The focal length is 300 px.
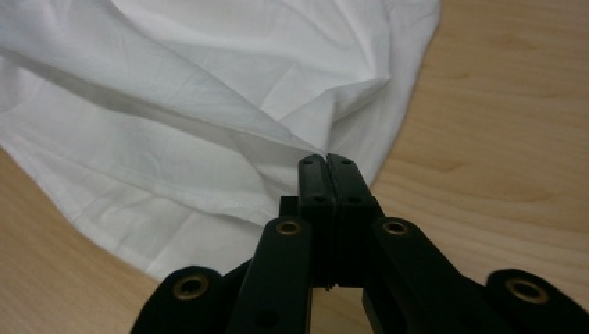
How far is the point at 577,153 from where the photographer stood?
0.655 feet

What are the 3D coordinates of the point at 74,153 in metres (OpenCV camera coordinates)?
(-0.159, -0.009, 0.217)

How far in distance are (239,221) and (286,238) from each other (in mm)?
111

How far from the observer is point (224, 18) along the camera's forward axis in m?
0.307

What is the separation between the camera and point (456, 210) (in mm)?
181

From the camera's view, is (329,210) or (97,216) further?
(97,216)

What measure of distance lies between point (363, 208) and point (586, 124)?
9.34 inches

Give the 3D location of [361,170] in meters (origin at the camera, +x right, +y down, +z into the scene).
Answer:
(0.044, 0.002, 0.197)

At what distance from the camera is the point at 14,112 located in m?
0.243

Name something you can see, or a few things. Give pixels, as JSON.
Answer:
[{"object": "cloth", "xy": [209, 105]}]

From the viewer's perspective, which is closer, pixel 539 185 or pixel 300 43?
pixel 539 185

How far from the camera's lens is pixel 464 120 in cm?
22.3

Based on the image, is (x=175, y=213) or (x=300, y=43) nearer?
(x=175, y=213)

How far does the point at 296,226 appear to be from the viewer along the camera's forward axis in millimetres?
73

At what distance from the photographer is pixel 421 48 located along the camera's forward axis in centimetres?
28.0

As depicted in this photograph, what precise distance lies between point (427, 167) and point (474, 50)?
0.494 ft

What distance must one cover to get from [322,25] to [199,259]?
0.243 m

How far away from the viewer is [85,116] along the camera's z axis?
9.27 inches
